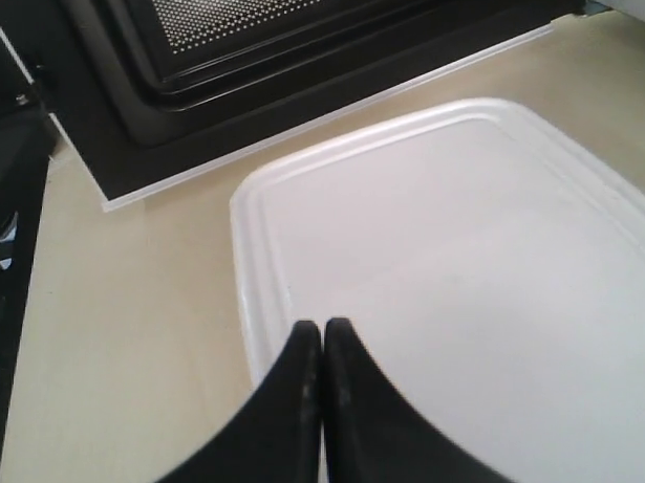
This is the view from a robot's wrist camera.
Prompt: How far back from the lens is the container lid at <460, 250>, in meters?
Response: Depth: 0.249 meters.

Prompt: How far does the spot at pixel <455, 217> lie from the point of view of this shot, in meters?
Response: 0.264 meters or so.

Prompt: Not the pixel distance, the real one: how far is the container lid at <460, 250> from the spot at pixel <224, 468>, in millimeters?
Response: Roughly 201 millimeters.

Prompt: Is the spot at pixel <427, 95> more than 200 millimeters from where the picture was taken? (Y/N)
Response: Y

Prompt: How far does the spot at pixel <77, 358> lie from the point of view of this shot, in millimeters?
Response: It's 256 millimeters away.

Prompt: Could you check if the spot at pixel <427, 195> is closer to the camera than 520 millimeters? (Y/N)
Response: Y

